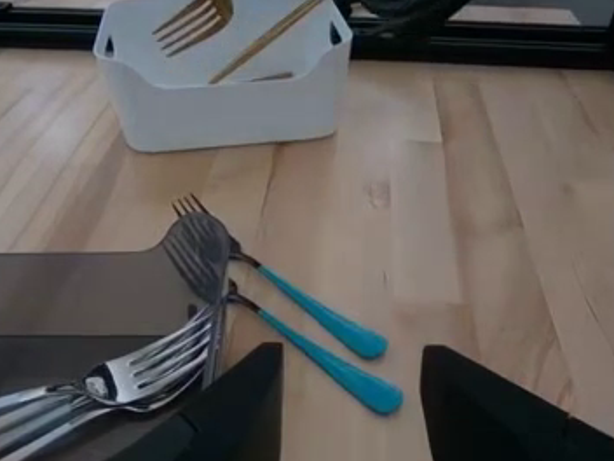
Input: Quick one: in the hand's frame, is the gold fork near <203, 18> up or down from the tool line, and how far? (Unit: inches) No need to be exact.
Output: up 4 inches
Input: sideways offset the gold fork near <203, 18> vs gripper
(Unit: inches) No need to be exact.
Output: left 4 inches
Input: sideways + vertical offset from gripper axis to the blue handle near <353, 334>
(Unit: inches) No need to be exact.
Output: right 1 inch, then down 3 inches
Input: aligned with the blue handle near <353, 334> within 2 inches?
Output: no
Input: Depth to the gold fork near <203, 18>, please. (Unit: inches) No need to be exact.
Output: 19 inches
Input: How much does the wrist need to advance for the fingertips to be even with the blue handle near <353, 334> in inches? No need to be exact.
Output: 7 inches
